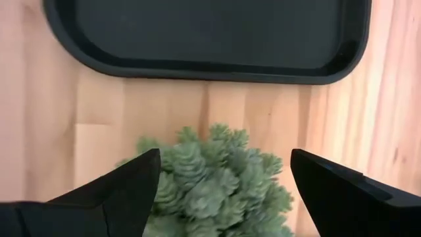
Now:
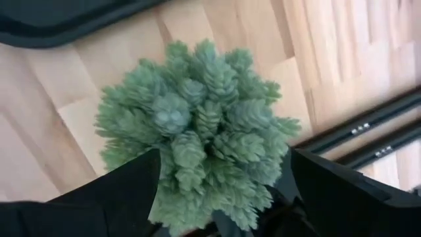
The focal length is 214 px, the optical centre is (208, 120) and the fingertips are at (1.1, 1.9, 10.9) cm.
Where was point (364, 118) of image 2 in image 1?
out of view
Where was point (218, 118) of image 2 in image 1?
[239, 216]
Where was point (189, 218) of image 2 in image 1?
out of view
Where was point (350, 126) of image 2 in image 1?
out of view
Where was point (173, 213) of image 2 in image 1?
out of view
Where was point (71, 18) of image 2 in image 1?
[134, 59]
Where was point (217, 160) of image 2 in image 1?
out of view
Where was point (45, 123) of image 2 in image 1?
[58, 132]
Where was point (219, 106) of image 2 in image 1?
[245, 205]
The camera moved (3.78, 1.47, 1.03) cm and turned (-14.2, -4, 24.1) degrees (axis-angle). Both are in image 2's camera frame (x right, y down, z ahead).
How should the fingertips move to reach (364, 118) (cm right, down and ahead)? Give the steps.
Match in image 1: out of view, so can't triangulate
Depth by eye ~ 28.6 cm
Right of the camera ~ 21.1 cm
Down from the camera ~ -0.3 cm
Offset = (right, down, depth) - fingertips = (21.1, -0.3, 28.6) - (1.1, 1.9, 10.9) = (20.0, -2.2, 17.7) cm
Between the fingers? no
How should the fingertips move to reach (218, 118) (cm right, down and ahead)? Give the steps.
Match in image 1: (239, 216)
Lens distortion: small
Corrected for the turn = (239, 216) rotated by (14.2, 4, -24.1) degrees = (276, 138)
Parallax in x = 276 - 218 = 58 px
Pixels from centre = 276 - 208 = 68 px
Depth = (focal length * move right - pixels from centre * move ahead) / parallax = (214 * 3.78 - 68 * 1.03) / 58 = (808.92 - 70.04) / 58 = 738.88 / 58 = 12.7 cm
Right of the camera = (x - centre x) * depth / focal length = (218 - 208) * 12.7 / 214 = 0.6 cm
Down from the camera = (y - centre y) * depth / focal length = (118 - 120) * 12.7 / 214 = -0.1 cm
Offset = (right, down, depth) - fingertips = (0.6, -0.1, 12.7) - (1.1, 1.9, 10.9) = (-0.5, -2.0, 1.8) cm
Between the fingers? no
